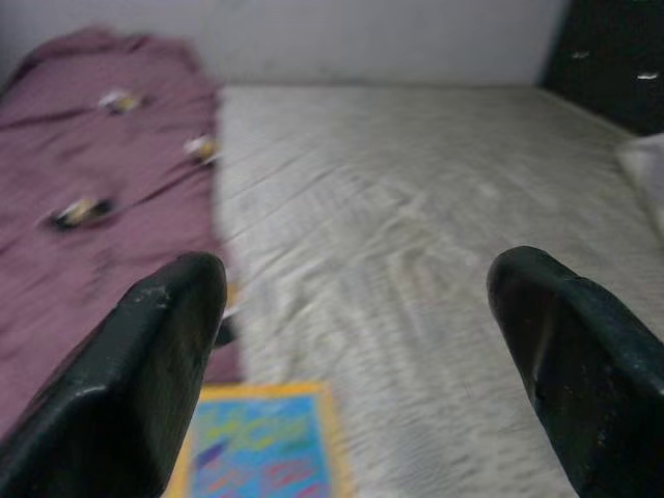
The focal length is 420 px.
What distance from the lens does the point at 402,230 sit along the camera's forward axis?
0.738 meters

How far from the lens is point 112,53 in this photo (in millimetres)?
1068

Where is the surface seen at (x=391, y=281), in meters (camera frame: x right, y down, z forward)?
(0.085, 0.046, 0.630)

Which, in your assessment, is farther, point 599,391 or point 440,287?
point 440,287

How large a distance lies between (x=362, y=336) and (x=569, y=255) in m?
0.423

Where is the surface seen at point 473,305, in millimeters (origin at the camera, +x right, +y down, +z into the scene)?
(198, 78, 602)

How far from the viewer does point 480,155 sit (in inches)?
40.59

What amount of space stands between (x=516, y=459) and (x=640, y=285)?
1.388 ft

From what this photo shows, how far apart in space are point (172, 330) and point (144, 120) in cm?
97.5

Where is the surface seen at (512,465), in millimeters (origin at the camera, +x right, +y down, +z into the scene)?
(178, 216, 422)

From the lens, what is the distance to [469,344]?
0.542 metres

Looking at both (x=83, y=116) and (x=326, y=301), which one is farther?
(x=83, y=116)

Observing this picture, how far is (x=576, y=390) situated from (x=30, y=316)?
1.896 feet

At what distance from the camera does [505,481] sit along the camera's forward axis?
0.409 m

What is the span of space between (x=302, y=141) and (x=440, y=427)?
72.5cm

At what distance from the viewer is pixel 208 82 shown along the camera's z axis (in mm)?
1109

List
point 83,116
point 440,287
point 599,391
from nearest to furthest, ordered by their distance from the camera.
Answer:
point 599,391 → point 440,287 → point 83,116

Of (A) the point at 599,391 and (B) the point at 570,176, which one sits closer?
(A) the point at 599,391

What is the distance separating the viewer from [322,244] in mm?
689

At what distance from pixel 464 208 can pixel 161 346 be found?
2.654ft

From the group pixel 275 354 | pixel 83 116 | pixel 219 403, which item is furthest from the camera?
pixel 83 116

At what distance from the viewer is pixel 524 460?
427 millimetres

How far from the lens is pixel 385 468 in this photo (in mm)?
412
